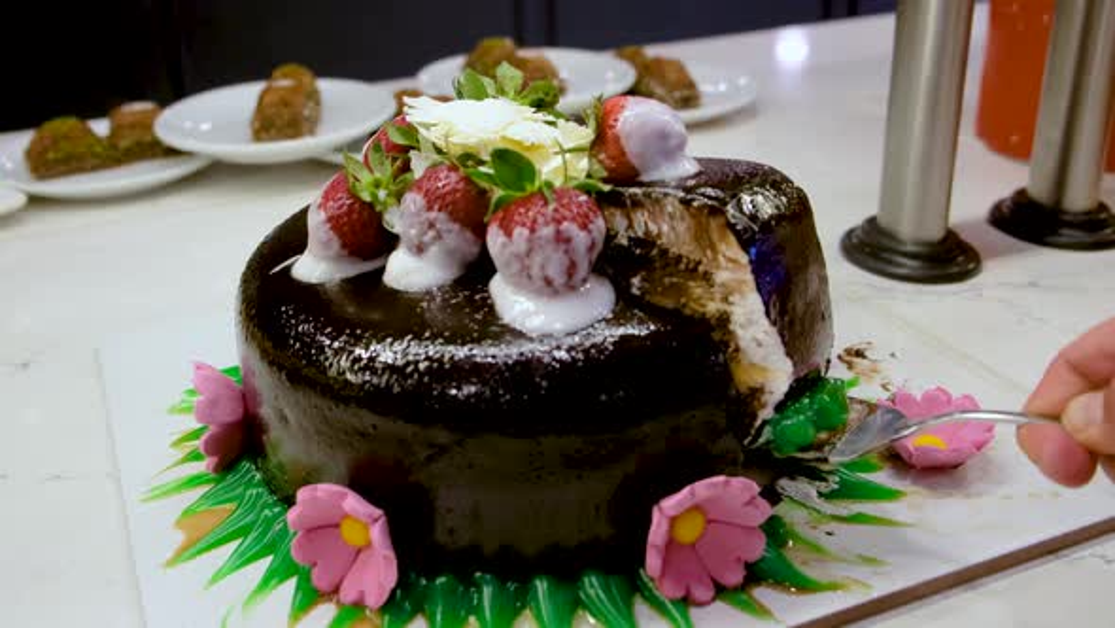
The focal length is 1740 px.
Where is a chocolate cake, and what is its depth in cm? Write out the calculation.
Location: (520, 371)
Edge pixels: (152, 490), (826, 297)
Size in pixels = sqrt((826 - 152)^2 + (490 - 297)^2) = 701 px
True size ≈ 27.6 cm
Depth = focal length * true size / size in pixels = 1740 * 27.6 / 701 = 68.5 cm
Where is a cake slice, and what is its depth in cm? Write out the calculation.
Location: (67, 150)
Edge pixels: (25, 150), (114, 150)
Size in pixels = 114 - 25 = 89 px
True size ≈ 5.7 cm
Depth = focal length * true size / size in pixels = 1740 * 5.7 / 89 = 111.4 cm
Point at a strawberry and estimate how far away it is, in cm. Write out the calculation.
Location: (547, 241)
Edge pixels: (492, 260), (603, 220)
Size in pixels = sqrt((603 - 492)^2 + (260 - 220)^2) = 118 px
True size ≈ 4.5 cm
Depth = focal length * true size / size in pixels = 1740 * 4.5 / 118 = 66.4 cm
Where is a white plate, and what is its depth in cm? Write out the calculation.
Location: (237, 108)
Edge pixels: (155, 131), (394, 110)
Size in pixels = sqrt((394 - 155)^2 + (131 - 110)^2) = 240 px
True size ≈ 16.1 cm
Depth = focal length * true size / size in pixels = 1740 * 16.1 / 240 = 116.7 cm
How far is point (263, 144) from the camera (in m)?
1.100
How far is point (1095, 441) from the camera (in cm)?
60.6
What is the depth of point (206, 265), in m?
1.002
